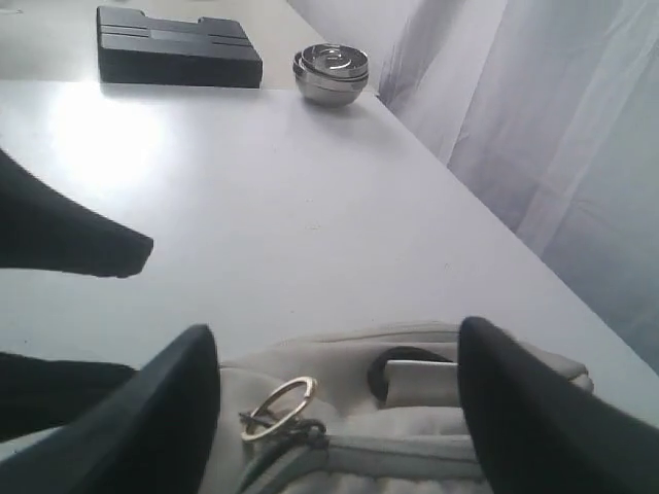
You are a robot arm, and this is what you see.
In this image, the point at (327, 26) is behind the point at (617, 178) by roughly 74.4 cm.
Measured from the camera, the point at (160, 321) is 48.4 cm away.
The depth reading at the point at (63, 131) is 71.3 cm.
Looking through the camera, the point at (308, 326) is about 51.8 cm away.
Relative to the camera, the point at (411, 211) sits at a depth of 73.7 cm.
